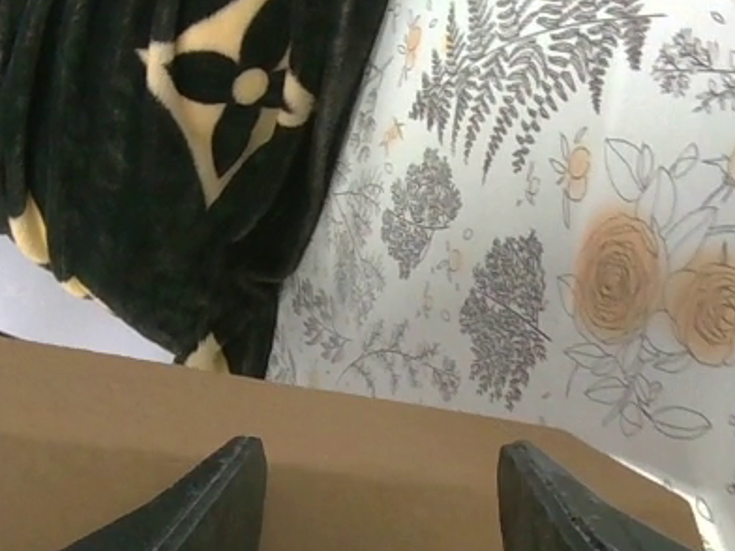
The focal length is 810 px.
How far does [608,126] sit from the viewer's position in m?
0.255

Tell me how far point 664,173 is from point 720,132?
0.069 ft

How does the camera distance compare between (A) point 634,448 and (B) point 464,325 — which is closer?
(A) point 634,448

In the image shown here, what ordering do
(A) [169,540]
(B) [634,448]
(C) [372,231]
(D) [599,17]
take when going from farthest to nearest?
(C) [372,231]
(D) [599,17]
(B) [634,448]
(A) [169,540]

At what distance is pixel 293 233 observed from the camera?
1.659ft

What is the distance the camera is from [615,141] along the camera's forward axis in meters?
0.251

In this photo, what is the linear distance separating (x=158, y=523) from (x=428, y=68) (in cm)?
30.9

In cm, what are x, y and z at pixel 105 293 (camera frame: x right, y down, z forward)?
(-18.7, 1.3, 58.4)

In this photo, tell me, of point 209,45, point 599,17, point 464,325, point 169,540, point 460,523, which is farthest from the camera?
point 209,45

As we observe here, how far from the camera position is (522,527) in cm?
12.0

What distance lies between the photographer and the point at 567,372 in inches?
10.18

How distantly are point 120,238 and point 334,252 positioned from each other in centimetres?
15.7

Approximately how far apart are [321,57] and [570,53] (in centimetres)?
19.5

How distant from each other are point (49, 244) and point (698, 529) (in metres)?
0.473

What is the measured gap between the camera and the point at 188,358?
599 millimetres

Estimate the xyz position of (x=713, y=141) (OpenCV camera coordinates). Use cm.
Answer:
(9.1, -3.5, 21.4)

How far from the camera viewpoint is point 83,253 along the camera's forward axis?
553mm

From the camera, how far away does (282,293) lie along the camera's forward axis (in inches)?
21.32

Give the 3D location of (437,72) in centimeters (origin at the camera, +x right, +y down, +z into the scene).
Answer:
(3.1, -8.9, 36.6)

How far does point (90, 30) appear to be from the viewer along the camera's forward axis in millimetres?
476

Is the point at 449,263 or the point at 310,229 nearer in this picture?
the point at 449,263

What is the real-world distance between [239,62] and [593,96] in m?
0.255

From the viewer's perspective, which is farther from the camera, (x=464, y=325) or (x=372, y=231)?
(x=372, y=231)
